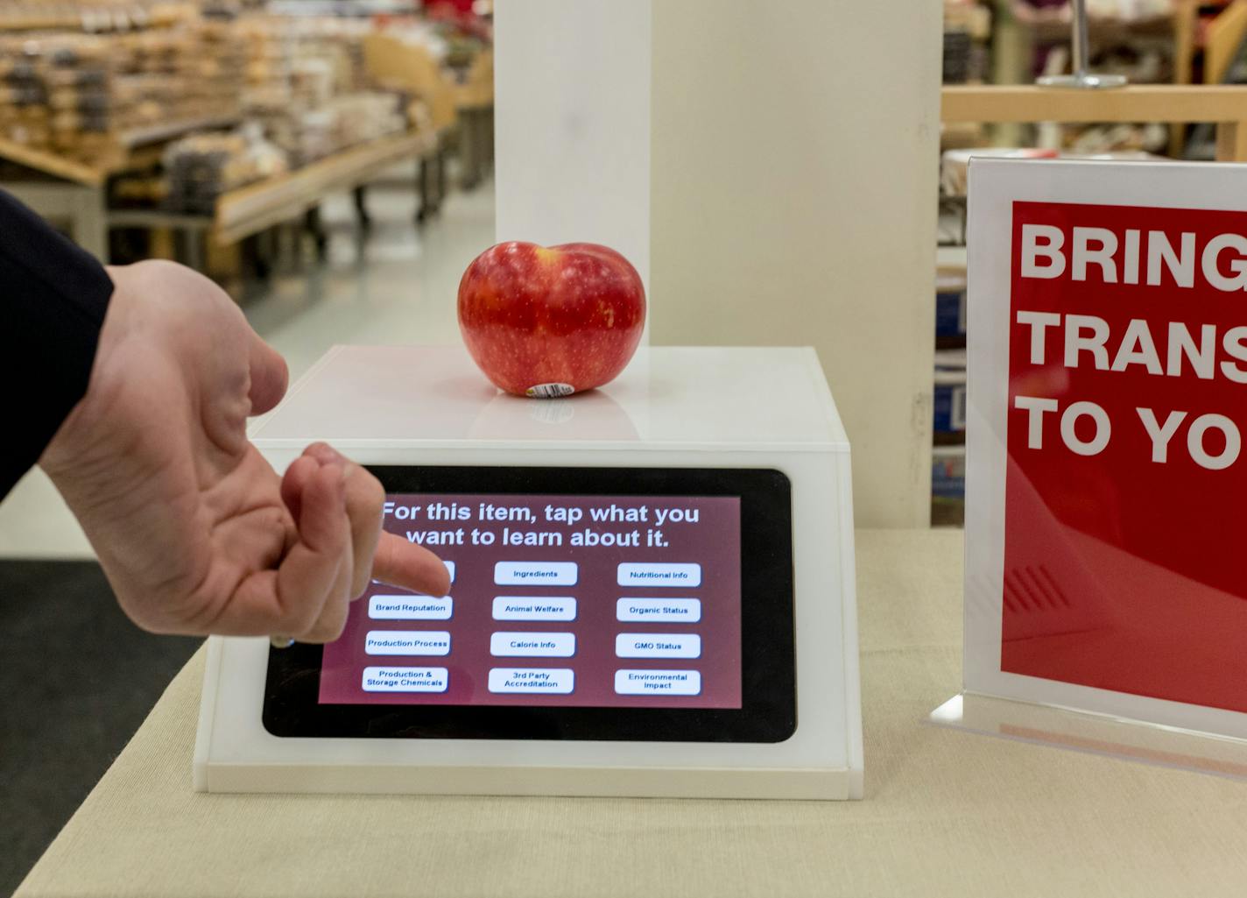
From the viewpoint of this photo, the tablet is 29.1 in away.
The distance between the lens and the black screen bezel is 28.7 in.
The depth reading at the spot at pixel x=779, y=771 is 28.4 in.
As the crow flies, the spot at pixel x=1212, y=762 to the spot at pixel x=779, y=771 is 6.3 in.
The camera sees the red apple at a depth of 31.6 in.
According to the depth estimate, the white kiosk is 29.2 in from the camera.
